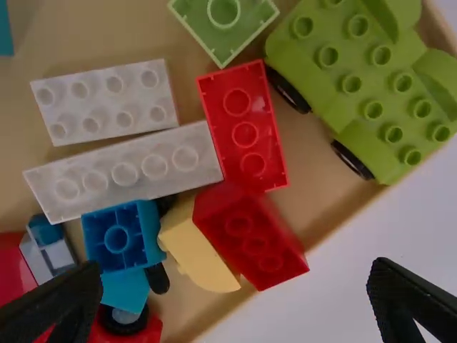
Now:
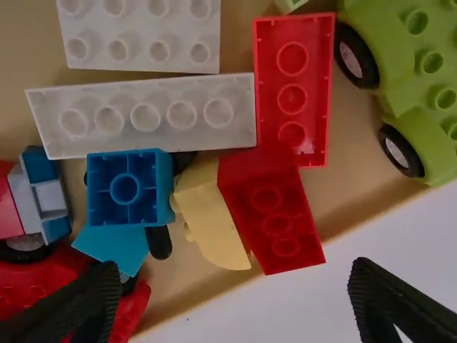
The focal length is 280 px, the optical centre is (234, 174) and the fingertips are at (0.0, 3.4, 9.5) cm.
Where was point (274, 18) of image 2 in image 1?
[212, 74]
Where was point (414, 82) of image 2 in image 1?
[343, 102]
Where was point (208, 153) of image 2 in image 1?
[186, 193]
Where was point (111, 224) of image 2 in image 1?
[110, 271]
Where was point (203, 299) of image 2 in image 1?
[211, 323]
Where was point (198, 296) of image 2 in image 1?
[206, 322]
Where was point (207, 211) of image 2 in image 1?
[190, 245]
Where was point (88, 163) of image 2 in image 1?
[83, 223]
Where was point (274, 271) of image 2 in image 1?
[266, 287]
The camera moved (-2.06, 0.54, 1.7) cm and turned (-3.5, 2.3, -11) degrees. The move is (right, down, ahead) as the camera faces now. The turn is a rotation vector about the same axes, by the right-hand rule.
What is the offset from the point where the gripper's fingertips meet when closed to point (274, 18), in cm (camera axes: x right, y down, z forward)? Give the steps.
In image 1: (212, 74)
Lens distortion: small
With the camera's turn undone = (212, 74) rotated by (3.5, -2.3, 11) degrees = (222, 51)
Parallax in x = 222 - 274 = -52 px
Pixels from centre = 222 - 234 = -12 px
Depth = (focal length · move right - pixels from centre · move ahead) / parallax = (280 · (-2.06) - (-12) · 1.7) / (-52) = (-576.8 - (-20.4)) / (-52) = -556.4 / (-52) = 10.7 cm
Right of the camera = (x - centre x) · depth / focal length = (274 - 234) · 10.7 / 280 = 1.5 cm
Down from the camera = (y - centre y) · depth / focal length = (18 - 174) · 10.7 / 280 = -6.0 cm
From the fingertips = (right, down, depth) - fingertips = (1.5, -6.0, 10.7) - (0.0, 3.4, 9.5) = (1.5, -9.4, 1.2) cm
Would closing now pinch that exact spot? no
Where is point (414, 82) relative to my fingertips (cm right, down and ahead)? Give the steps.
In image 1: (343, 102)
Lens distortion: small
With the camera's turn undone = (343, 102) rotated by (3.5, -2.3, 11) degrees = (345, 106)
Parallax in x = 345 - 414 = -69 px
Pixels from centre = 345 - 234 = 111 px
Depth = (focal length · move right - pixels from centre · move ahead) / parallax = (280 · (-2.06) - 111 · 1.7) / (-69) = (-576.8 - 188.7) / (-69) = -765.5 / (-69) = 11.1 cm
Right of the camera = (x - centre x) · depth / focal length = (414 - 234) · 11.1 / 280 = 7.1 cm
Down from the camera = (y - centre y) · depth / focal length = (82 - 174) · 11.1 / 280 = -3.6 cm
From the fingertips = (right, down, depth) - fingertips = (7.1, -3.6, 11.1) - (0.0, 3.4, 9.5) = (7.1, -7.0, 1.6) cm
Would closing now pinch that exact spot? no
